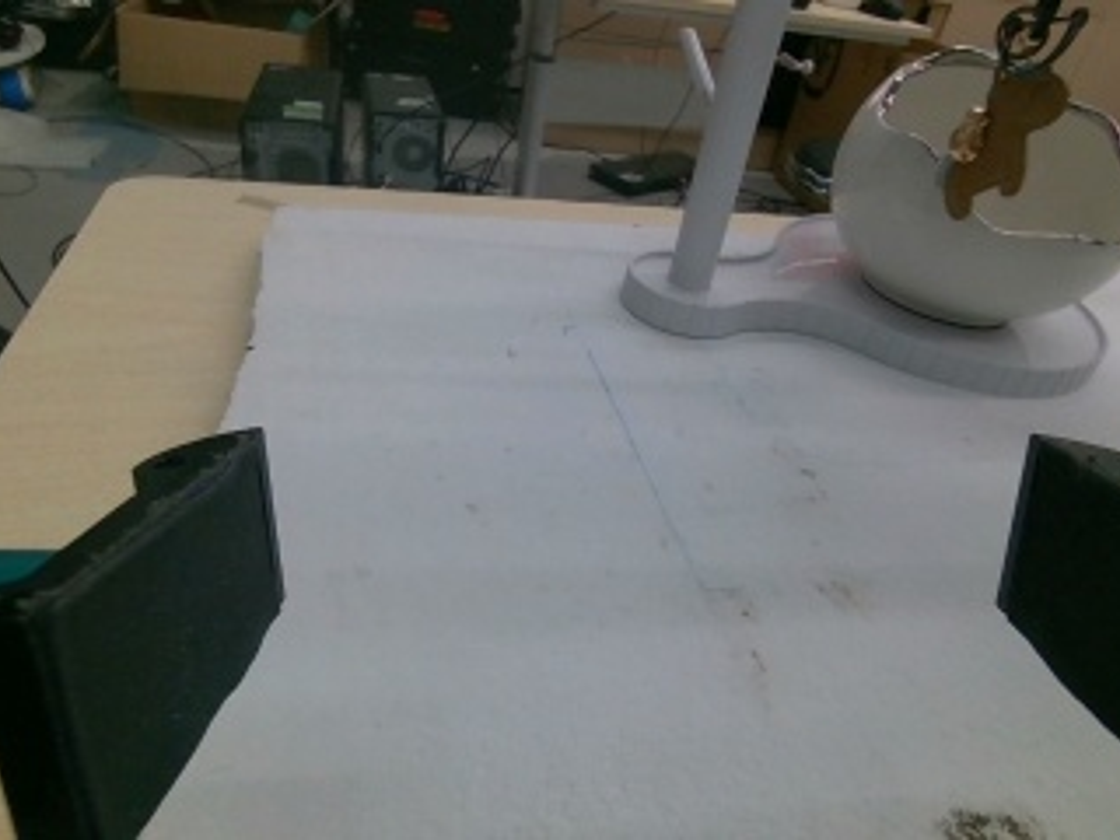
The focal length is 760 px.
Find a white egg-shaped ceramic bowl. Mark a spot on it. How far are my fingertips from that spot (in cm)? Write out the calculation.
Where the fingertips would meet: pixel (628, 470), depth ≈ 11.4 cm
White egg-shaped ceramic bowl: pixel (981, 271), depth ≈ 31.8 cm
Ahead = object depth - fingertip depth = 31.8 - 11.4 = 20.4 cm
Right of the fingertips ≈ 16.6 cm
Down from the fingertips ≈ -7.0 cm
Total distance = √(ahead² + right² + down²) = √(20.4² + 16.6² + (-7.0)²) = 27.2 cm
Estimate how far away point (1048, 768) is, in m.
0.189
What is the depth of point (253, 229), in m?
0.397
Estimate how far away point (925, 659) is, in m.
0.211
